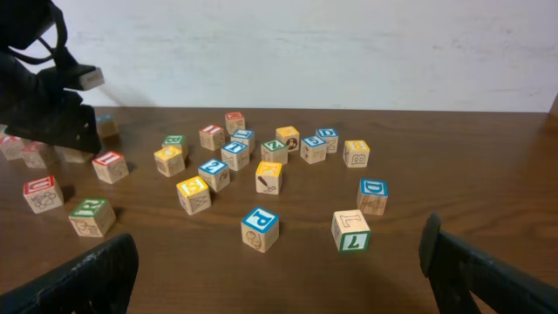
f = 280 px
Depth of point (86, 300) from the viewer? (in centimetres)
Approximately 6.9 centimetres.
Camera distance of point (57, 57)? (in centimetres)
Approximately 37.0 centimetres.
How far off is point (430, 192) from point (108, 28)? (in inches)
Approximately 24.8 inches.
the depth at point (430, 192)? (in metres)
Approximately 0.375 metres.
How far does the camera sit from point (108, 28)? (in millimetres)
Approximately 542 millimetres.
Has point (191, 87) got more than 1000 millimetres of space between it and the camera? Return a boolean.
False
